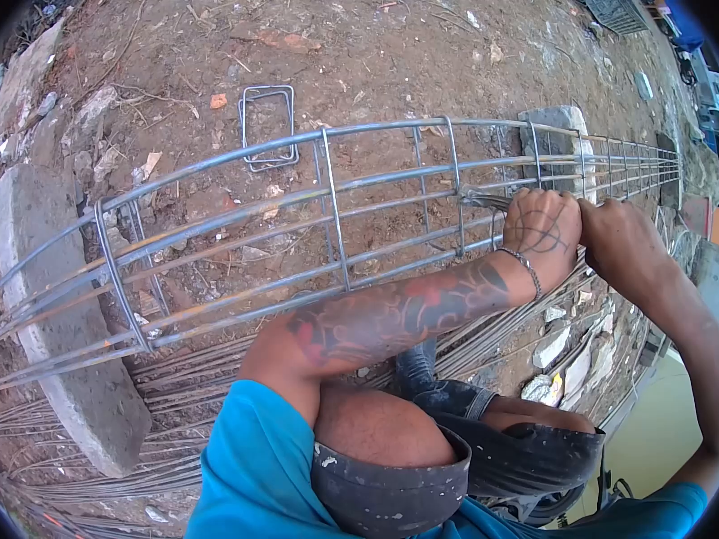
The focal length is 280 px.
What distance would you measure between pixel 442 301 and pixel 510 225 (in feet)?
0.339

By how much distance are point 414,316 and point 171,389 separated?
0.603m

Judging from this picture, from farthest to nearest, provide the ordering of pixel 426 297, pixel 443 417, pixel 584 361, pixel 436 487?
pixel 584 361 > pixel 443 417 > pixel 426 297 > pixel 436 487

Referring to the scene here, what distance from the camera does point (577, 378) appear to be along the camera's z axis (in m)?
0.882

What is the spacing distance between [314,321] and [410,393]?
38.1 centimetres

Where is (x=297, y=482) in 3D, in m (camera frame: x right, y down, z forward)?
(-0.036, 0.127, 0.126)

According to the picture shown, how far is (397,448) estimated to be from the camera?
0.444ft

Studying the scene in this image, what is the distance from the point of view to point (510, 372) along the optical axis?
80.7 centimetres

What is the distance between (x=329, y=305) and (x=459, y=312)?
98 millimetres

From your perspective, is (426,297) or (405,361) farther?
(405,361)

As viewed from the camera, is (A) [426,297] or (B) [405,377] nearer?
(A) [426,297]

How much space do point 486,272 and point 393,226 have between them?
379 mm

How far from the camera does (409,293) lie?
0.664ft

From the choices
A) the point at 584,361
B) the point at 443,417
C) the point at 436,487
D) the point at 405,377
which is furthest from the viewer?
the point at 584,361

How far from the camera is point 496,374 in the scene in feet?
2.562

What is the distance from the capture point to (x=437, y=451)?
13.8 centimetres

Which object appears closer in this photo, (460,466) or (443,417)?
(460,466)

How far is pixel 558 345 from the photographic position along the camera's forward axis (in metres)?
0.793

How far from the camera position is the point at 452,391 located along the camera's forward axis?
0.441 meters

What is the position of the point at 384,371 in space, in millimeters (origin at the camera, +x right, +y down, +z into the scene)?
(58, 230, 597)

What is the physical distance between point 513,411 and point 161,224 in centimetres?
69.6

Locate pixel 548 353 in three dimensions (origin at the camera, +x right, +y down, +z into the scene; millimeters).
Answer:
(676, 294, 782)

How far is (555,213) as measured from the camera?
0.620 feet
